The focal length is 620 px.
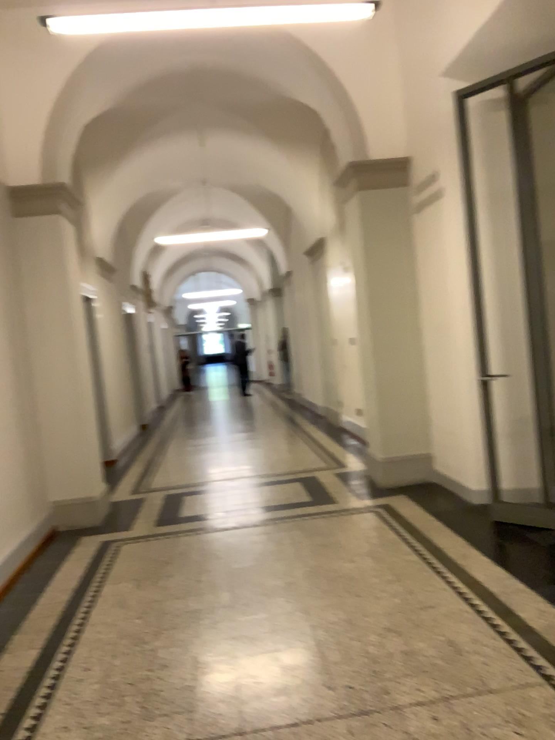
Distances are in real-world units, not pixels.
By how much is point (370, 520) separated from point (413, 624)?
1811 millimetres

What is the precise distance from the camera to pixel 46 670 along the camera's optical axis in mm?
2979

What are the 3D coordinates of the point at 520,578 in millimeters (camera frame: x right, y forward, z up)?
(1357, 3500, -1181)

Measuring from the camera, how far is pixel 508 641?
2828 millimetres

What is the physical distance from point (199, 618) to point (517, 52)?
3989 mm

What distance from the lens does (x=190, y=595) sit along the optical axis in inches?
147

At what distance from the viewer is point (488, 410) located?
464 centimetres

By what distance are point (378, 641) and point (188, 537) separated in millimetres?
2293

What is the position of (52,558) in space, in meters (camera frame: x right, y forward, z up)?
(-1.68, 4.63, -1.41)

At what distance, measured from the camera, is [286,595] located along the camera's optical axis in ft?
11.8

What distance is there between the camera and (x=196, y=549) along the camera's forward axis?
15.1 feet

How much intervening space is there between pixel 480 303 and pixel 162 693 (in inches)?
129

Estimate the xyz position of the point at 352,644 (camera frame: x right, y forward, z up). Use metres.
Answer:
(0.35, 2.93, -1.30)

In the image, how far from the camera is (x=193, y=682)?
274cm

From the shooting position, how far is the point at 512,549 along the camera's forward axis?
12.9ft

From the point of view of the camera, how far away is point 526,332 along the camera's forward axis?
15.2ft
